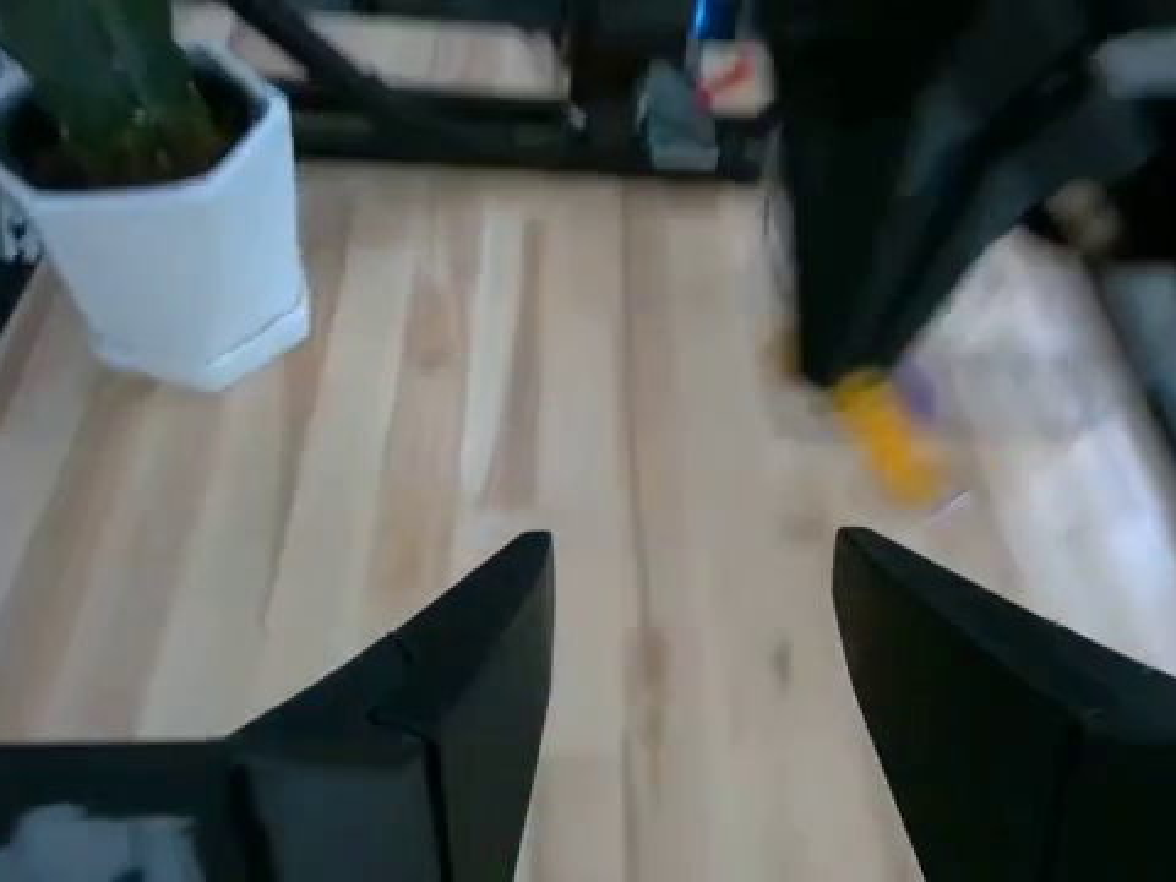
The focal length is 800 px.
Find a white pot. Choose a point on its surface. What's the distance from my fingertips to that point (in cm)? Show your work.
Where the fingertips would meet: at (709, 573), depth ≈ 10.9 cm
White pot: at (177, 253), depth ≈ 38.0 cm
Forward = object depth − fingertip depth = 38.0 − 10.9 = 27.1 cm
Right of the fingertips ≈ -22.9 cm
Down from the fingertips ≈ -10.7 cm
Straight-line distance = √(forward² + right² + down²) = √(27.1² + (-22.9)² + (-10.7)²) = 37.1 cm
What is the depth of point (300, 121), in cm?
57.6
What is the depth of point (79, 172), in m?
0.377
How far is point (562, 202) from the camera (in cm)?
58.4
